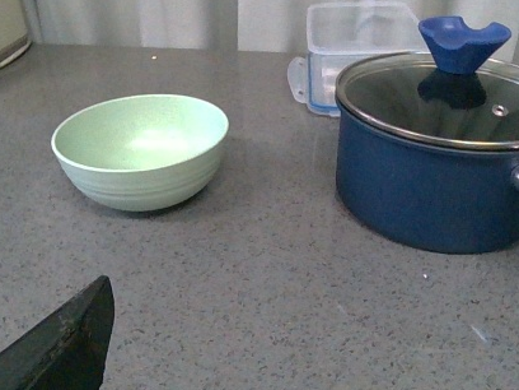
How far left/right must the TCP travel to sit in line with the green bowl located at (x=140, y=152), in m? A rough figure will do. From here, 0.12 m left.
How far is it, along the gripper's heading, from the fingertips to the green bowl, in m? A rough figure will do. That'd be 0.32 m.
